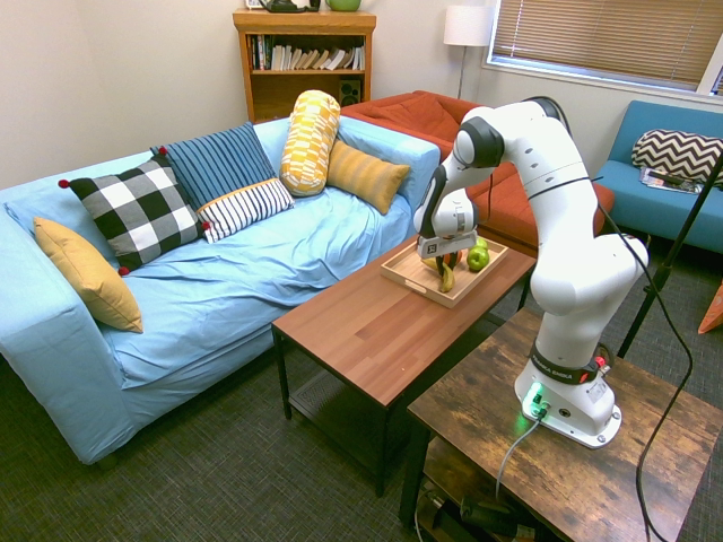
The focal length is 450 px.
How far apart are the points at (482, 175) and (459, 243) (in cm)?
39.1
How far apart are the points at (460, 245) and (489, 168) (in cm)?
42.1
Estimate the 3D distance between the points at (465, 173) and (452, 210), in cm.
18.0
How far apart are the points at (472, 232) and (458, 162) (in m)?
0.389
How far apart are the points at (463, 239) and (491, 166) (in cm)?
41.2
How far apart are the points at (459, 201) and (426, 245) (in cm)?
19.7
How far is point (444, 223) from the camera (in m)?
1.241
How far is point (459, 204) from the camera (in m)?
1.259
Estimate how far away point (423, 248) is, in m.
1.413
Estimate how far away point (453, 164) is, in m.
1.102
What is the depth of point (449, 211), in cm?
124.8
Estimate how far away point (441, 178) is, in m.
1.129
